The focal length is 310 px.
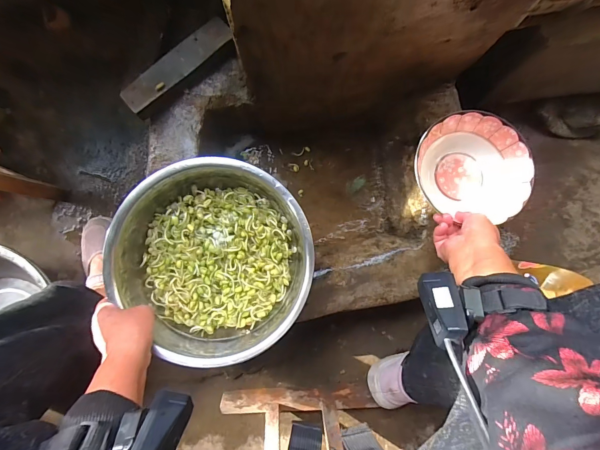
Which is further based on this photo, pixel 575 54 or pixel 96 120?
pixel 96 120

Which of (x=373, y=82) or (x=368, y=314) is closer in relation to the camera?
(x=373, y=82)

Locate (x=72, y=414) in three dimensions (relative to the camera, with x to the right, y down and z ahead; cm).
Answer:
(-19.2, 16.0, 25.9)

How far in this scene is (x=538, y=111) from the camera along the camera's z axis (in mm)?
645

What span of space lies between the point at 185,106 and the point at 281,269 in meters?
0.309

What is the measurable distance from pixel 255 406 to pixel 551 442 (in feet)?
1.673

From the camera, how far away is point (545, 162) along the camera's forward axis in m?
0.639

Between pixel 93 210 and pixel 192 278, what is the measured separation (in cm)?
33.4

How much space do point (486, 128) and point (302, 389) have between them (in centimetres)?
55.5

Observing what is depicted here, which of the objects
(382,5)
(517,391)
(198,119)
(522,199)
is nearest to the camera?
(517,391)

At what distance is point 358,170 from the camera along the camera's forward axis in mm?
634

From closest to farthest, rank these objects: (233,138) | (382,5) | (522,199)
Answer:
(382,5), (522,199), (233,138)

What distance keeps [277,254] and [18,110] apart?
0.631 meters

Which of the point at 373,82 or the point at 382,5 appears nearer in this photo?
the point at 382,5

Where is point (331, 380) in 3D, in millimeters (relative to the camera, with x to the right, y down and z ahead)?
(64, 315, 635)

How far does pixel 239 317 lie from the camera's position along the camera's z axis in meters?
0.448

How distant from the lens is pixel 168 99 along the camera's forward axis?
1.661ft

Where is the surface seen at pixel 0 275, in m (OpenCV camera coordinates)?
(-0.565, 0.096, 0.582)

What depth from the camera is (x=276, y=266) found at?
0.451m

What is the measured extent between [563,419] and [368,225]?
1.466ft

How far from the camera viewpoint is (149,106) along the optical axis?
19.44 inches

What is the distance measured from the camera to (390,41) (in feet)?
1.287

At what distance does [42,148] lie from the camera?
0.622m
